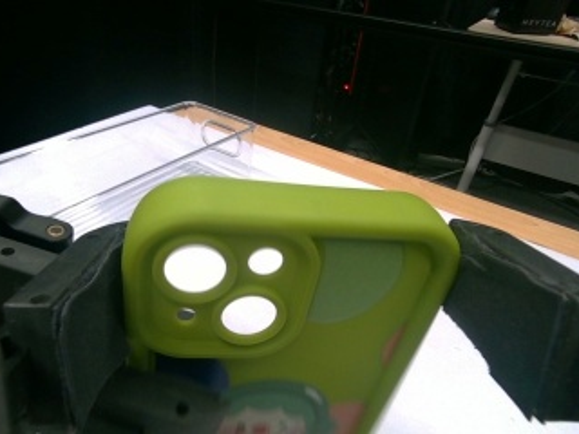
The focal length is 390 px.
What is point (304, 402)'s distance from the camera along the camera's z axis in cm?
11.5

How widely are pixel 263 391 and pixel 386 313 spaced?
46mm

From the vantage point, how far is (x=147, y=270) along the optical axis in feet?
0.244

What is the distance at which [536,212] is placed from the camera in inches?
70.25

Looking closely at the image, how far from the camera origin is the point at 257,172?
0.463 m

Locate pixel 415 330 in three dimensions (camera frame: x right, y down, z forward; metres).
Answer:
(0.028, 0.026, 0.092)

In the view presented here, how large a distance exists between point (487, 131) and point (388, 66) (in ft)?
1.769

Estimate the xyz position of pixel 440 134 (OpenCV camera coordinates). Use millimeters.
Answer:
(716, -394, 1947)

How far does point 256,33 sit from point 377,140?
0.807m

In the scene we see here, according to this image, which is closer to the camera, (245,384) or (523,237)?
(245,384)

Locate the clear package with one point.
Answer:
(170, 163)

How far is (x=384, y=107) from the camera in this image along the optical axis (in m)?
1.893

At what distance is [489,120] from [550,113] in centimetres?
20.8

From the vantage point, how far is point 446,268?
86 mm

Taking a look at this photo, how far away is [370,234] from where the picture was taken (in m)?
0.079

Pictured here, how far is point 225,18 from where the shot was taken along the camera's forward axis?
4.945 feet

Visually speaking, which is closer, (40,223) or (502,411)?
(40,223)

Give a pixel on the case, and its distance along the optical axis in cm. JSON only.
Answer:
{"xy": [286, 299], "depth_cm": 8.2}

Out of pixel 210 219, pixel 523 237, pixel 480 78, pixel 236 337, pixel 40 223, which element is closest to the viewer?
pixel 210 219
